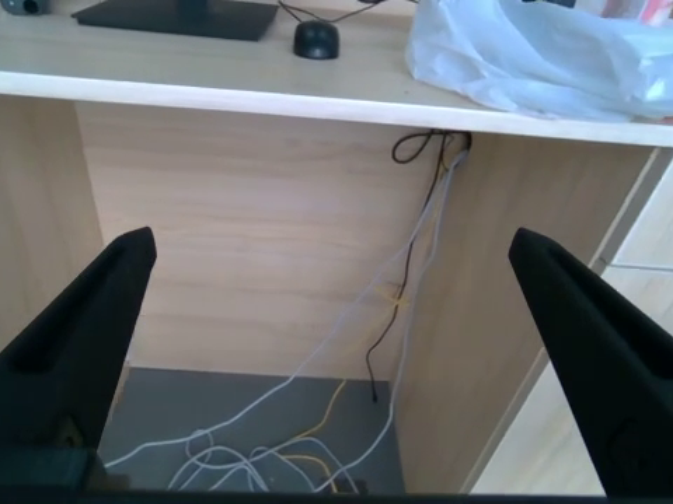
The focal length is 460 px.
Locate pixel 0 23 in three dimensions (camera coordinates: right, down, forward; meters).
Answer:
(-0.373, -0.256, 0.484)

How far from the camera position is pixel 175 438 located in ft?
3.645

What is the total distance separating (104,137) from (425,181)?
63.8 centimetres

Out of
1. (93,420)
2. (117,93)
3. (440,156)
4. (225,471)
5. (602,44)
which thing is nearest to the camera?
(93,420)

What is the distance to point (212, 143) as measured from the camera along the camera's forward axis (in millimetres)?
877

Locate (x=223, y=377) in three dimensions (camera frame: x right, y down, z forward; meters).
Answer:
(-0.315, 0.350, 1.243)

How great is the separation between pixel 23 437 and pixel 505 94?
0.416 meters

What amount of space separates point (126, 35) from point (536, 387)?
0.663 meters

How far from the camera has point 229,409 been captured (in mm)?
1179

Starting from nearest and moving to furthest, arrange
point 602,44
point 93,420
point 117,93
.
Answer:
point 93,420
point 602,44
point 117,93

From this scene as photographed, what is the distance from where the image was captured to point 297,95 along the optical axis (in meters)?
0.388

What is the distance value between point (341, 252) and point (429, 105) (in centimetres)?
65.8

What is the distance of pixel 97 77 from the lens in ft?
1.226

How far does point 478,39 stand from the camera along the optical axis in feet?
1.345

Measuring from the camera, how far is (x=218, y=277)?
1.068 metres

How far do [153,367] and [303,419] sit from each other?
1.468 ft

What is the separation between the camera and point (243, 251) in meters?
1.025

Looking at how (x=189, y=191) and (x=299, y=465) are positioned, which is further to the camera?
(x=299, y=465)

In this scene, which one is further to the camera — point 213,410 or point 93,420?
point 213,410

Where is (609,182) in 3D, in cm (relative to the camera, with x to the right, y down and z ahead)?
(29.0, -7.4, 51.4)

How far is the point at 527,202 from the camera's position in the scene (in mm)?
659

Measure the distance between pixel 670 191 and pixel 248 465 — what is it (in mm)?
1007
